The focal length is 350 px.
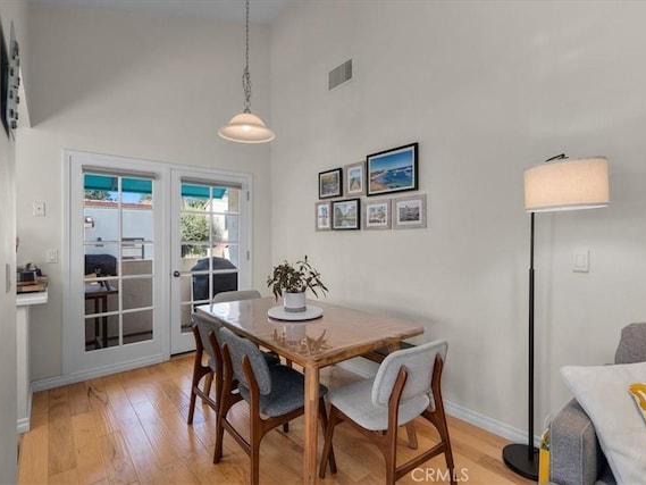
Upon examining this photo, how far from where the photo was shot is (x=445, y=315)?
261 cm

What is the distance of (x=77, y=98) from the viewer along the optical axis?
3.13m

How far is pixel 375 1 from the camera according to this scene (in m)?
3.07

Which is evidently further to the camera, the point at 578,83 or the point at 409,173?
the point at 409,173

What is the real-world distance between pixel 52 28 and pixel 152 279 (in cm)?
243

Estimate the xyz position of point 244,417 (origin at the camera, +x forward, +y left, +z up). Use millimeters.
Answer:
(2496, 568, -1266)

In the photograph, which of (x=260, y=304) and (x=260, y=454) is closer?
(x=260, y=454)

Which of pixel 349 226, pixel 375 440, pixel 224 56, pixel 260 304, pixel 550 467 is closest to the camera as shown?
pixel 550 467

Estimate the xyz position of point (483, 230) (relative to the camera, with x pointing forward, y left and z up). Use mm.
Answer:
(2378, -1083, 84)

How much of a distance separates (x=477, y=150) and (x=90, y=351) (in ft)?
12.2

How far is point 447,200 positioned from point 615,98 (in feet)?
3.45

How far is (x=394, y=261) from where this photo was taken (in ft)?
9.75

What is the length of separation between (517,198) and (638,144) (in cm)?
60

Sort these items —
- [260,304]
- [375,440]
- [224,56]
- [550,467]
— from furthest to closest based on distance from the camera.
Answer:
[224,56] → [260,304] → [375,440] → [550,467]

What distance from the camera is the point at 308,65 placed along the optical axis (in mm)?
3835

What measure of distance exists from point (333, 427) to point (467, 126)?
212 cm

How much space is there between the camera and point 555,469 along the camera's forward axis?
4.17 feet

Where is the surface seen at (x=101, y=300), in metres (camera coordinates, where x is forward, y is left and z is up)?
(3.29, 2.14, -0.56)

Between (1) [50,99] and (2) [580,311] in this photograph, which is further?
(1) [50,99]

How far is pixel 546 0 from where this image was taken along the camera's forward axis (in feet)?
6.77

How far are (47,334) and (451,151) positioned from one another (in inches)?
145

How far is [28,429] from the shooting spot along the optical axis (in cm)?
231

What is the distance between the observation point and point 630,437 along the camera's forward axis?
1.21m
